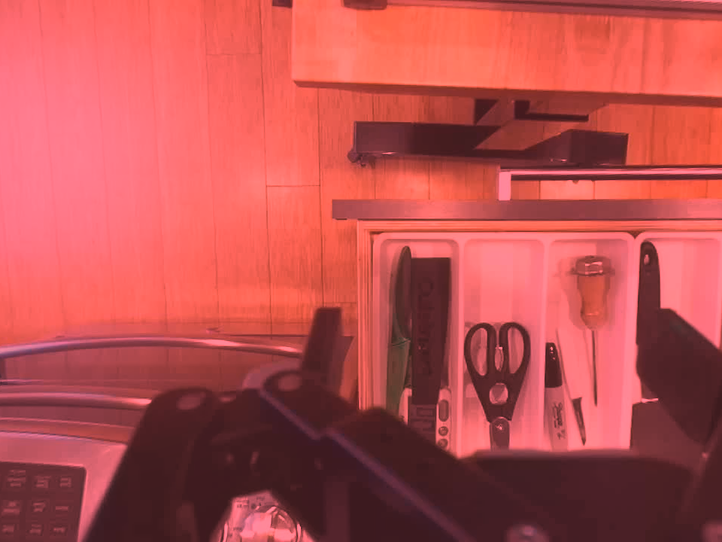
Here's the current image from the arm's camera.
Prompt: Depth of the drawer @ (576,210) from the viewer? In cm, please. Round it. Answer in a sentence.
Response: The camera is 54cm from the drawer @ (576,210).

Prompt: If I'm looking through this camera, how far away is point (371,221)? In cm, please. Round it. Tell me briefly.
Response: Estimated at 57cm.

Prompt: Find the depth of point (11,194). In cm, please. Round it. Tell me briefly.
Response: Approximately 152cm.

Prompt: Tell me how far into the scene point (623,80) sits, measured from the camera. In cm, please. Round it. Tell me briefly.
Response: Around 48cm.

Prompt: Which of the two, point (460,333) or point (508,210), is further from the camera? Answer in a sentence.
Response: The more distant is point (460,333).

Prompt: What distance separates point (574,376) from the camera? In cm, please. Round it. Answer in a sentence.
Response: The camera is 66cm from point (574,376).

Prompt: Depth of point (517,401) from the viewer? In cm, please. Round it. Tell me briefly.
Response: Somewhere near 66cm.

